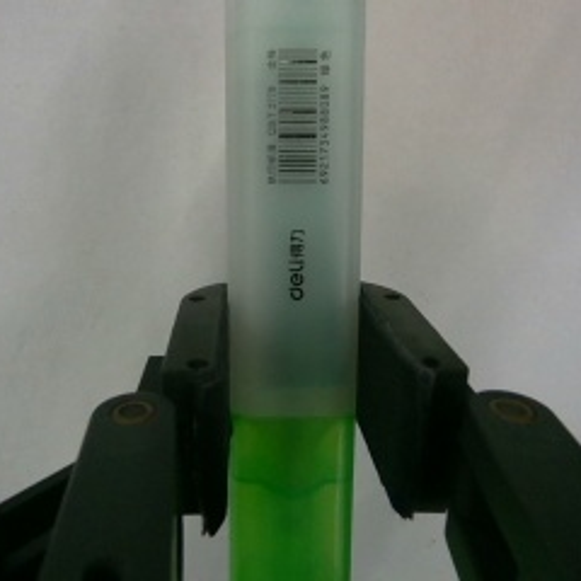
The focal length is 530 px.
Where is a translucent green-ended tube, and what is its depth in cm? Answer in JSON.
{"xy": [294, 49], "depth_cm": 7.7}
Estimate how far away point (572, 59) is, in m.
0.17
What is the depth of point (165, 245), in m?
0.14
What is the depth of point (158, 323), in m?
0.14
